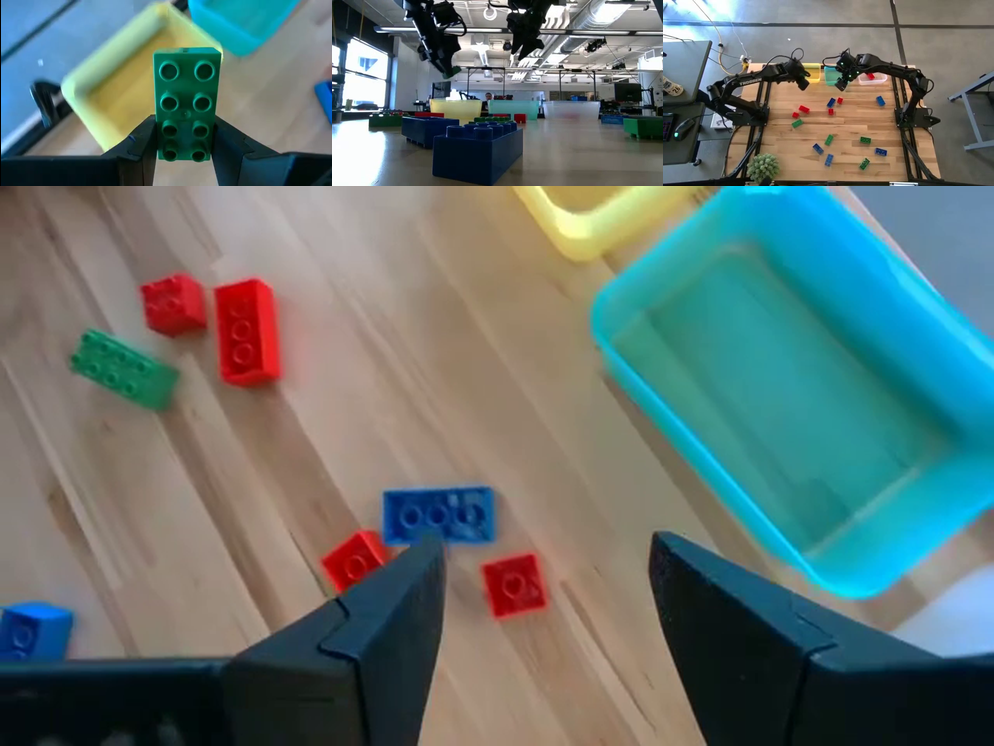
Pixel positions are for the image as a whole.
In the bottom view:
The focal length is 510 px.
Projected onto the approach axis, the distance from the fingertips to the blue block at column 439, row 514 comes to 17.9 centimeters.
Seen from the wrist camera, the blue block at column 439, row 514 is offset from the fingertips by 5.2 centimeters to the left.
